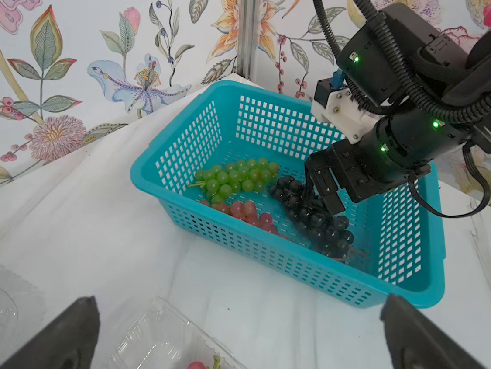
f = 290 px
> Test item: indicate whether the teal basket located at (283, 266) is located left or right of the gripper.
Right
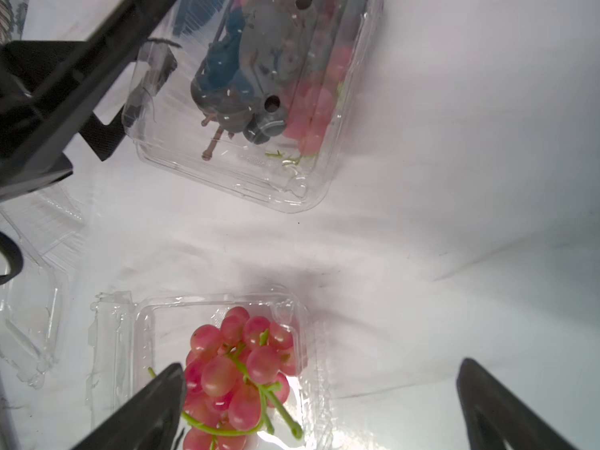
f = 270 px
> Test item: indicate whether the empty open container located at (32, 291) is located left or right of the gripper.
Left
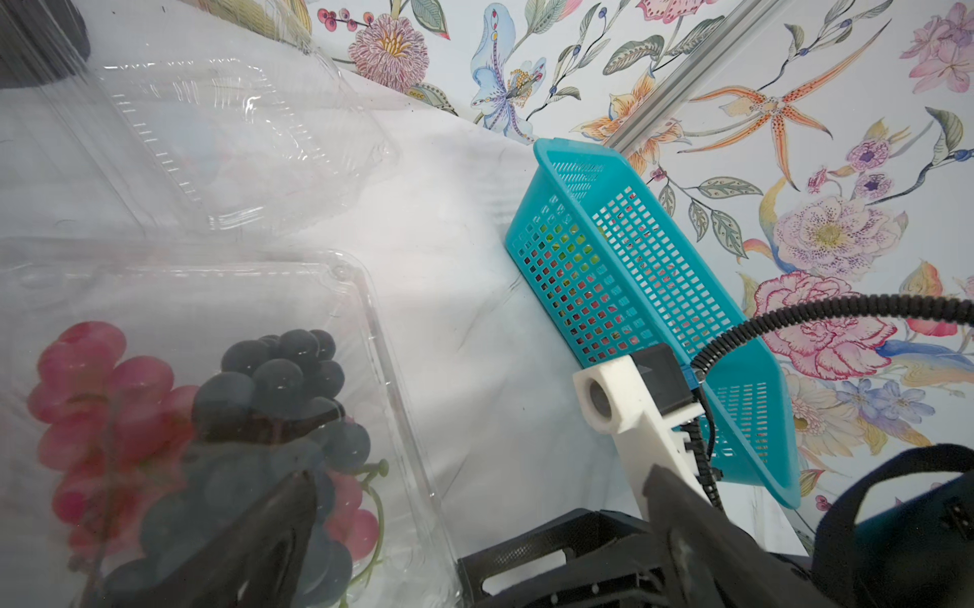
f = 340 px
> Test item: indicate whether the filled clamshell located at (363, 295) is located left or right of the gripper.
Left
